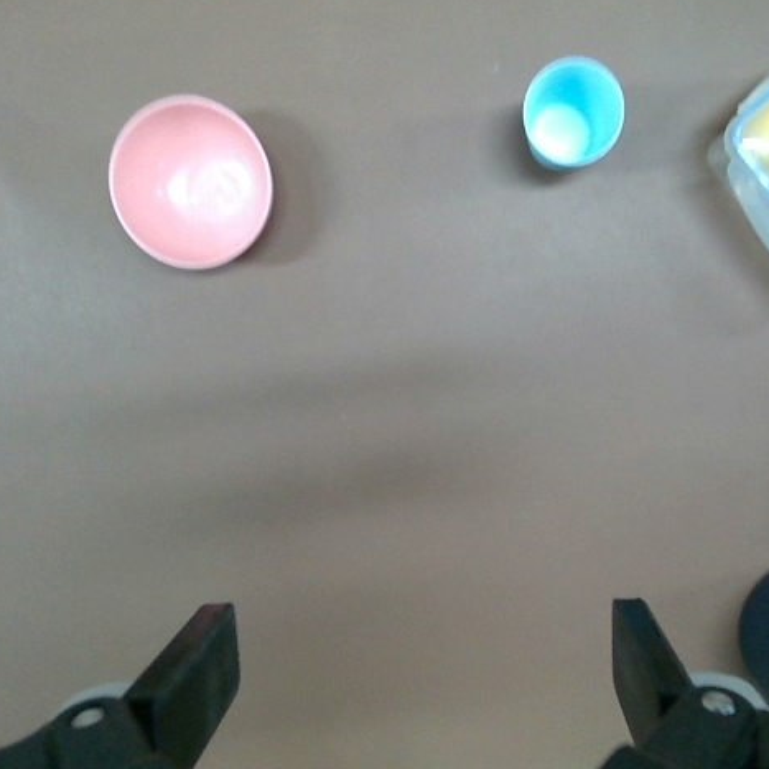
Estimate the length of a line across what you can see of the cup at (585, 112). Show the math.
True span: about 8.0 cm
Edge pixels: (522, 112), (623, 112)
Span in pixels = 623 - 522 = 101 px
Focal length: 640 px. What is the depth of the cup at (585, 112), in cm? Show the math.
Distance = focal length * true span / span in pixels = 640 * 8.0 / 101 = 50.7 cm
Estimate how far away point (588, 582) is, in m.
0.618
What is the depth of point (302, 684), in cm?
63.6
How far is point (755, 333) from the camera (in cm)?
58.2
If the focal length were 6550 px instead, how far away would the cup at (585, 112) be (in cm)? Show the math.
Distance = focal length * true span / span in pixels = 6550 * 8.0 / 101 = 518.8 cm
